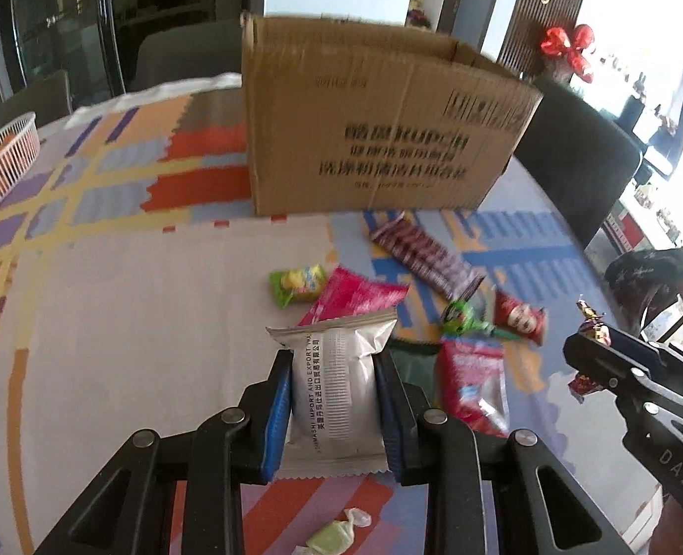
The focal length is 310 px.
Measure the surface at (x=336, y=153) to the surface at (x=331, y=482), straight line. roughly 0.219 metres
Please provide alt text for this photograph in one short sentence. A black gripper holds a wrapped packet above a table scattered with colourful sweets.
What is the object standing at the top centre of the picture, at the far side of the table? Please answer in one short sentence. It is a brown cardboard box with dark printed text on its side.
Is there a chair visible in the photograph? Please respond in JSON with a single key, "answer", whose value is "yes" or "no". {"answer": "yes"}
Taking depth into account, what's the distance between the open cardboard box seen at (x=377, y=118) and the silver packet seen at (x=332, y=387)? 0.175 metres or so.
